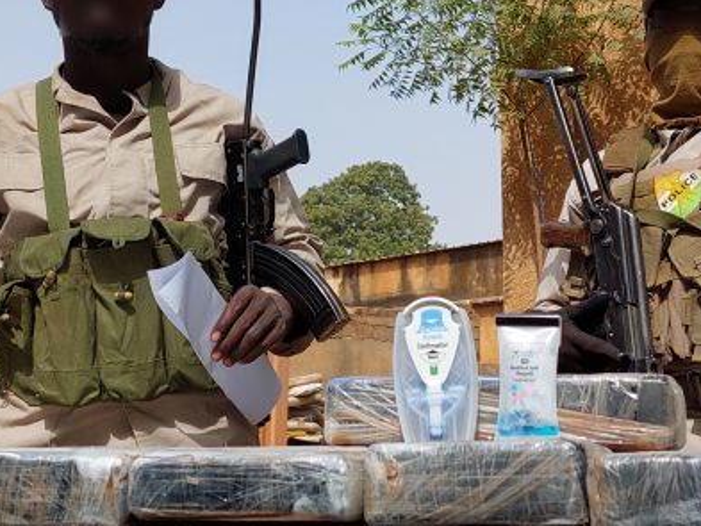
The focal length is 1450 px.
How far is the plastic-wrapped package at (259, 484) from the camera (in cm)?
162.5
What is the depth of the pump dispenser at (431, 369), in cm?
196.0
